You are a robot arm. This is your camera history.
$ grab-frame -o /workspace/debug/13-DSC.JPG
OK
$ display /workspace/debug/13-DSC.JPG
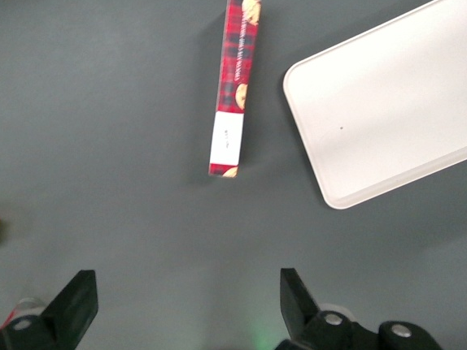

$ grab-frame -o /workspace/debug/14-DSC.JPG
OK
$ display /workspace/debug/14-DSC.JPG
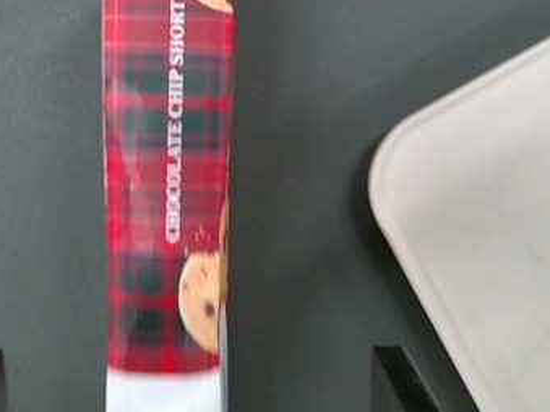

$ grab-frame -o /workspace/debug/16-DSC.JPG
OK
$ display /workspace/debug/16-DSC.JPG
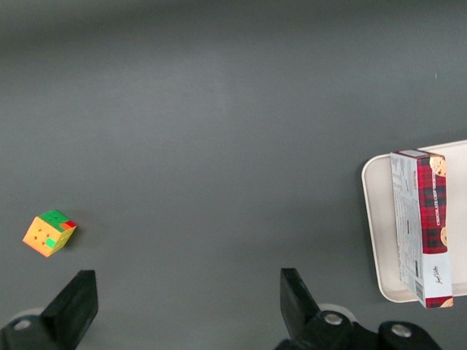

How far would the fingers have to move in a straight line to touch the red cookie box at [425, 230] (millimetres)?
433

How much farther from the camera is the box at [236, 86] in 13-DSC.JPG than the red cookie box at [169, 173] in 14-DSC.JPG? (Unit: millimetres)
219

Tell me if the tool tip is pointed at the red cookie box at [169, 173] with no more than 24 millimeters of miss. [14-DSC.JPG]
no

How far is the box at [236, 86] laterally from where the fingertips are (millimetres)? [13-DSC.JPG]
49 to the right

